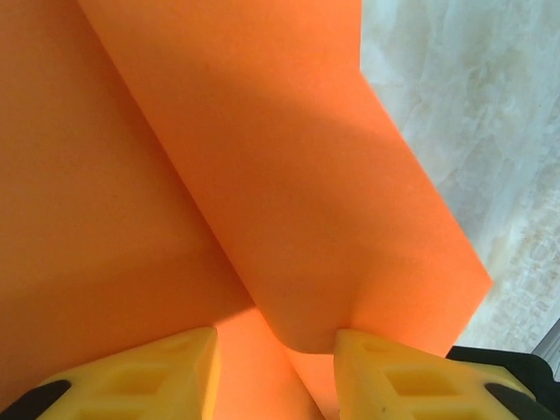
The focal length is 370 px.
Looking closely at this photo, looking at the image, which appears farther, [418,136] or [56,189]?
[418,136]

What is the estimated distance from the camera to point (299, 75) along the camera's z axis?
0.079m

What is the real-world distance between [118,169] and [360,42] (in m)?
0.070

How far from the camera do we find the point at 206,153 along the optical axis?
7.4cm

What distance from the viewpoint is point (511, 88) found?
0.171m

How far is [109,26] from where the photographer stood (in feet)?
0.206

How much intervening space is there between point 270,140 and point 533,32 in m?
0.166

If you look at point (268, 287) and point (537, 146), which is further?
point (537, 146)

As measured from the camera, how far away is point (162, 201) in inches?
2.93

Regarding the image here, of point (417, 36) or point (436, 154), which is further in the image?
point (436, 154)

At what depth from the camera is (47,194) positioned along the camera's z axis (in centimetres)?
6.3

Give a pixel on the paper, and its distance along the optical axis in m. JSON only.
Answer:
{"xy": [260, 171], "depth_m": 0.079}

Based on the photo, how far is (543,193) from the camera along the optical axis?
0.259 metres

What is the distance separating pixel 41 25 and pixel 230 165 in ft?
0.129

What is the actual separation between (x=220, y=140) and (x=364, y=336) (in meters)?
0.054

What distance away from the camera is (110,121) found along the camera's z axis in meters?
0.066

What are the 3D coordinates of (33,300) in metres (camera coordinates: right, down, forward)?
(-0.044, 0.016, 0.063)

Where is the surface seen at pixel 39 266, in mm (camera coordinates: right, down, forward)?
(-43, 10, 63)
